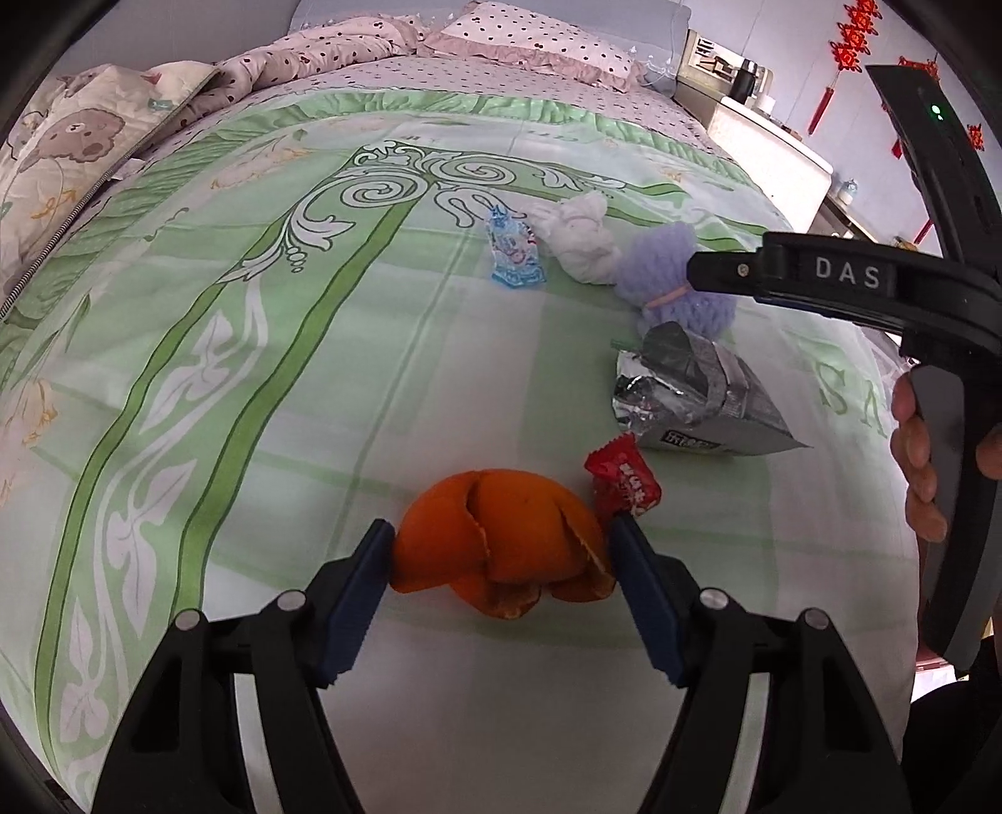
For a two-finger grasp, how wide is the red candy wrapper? about 20 mm
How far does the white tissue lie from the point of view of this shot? about 191 mm
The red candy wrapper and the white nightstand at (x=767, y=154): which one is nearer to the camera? the red candy wrapper
